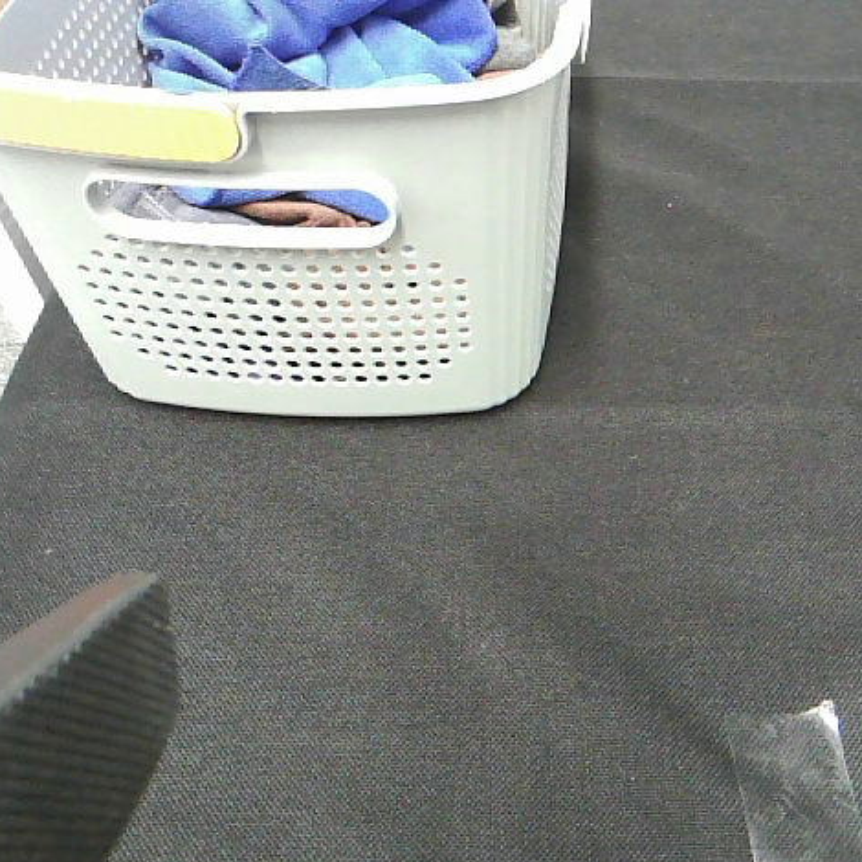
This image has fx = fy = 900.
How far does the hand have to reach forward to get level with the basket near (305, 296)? Around 11.2 in to go.
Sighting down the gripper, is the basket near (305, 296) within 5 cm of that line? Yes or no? no
